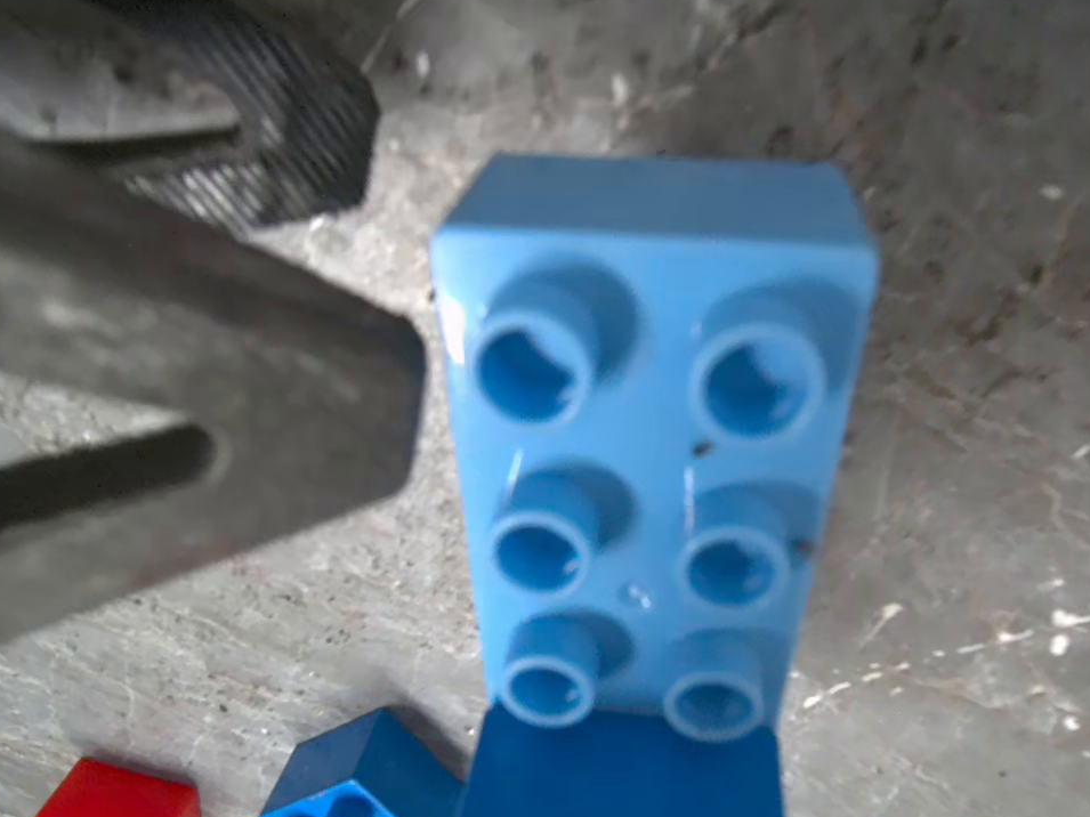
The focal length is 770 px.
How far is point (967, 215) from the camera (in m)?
0.107
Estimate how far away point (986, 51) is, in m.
0.096
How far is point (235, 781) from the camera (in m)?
0.199
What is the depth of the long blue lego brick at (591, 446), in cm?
6.8
